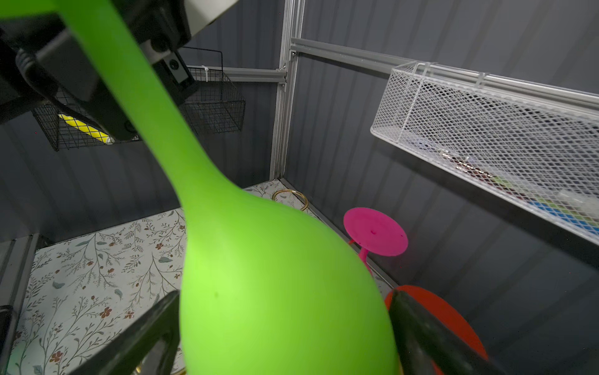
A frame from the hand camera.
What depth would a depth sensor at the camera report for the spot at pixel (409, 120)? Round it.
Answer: approx. 34 centimetres
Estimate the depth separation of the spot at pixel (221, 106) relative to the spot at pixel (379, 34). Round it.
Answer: approx. 17 centimetres
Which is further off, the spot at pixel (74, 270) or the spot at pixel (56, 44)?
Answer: the spot at pixel (74, 270)
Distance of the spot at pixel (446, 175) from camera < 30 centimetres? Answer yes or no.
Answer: no
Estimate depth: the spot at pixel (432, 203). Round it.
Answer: approx. 46 centimetres
